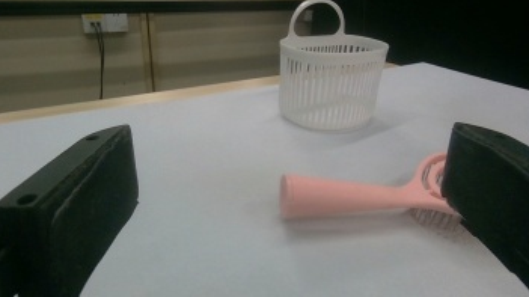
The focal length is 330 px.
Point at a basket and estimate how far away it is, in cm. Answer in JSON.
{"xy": [332, 65], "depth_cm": 34.1}
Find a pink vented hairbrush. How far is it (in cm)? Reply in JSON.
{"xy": [315, 196], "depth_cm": 22.3}
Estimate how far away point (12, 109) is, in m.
1.26
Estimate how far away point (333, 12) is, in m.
1.41
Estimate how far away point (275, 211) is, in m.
0.25
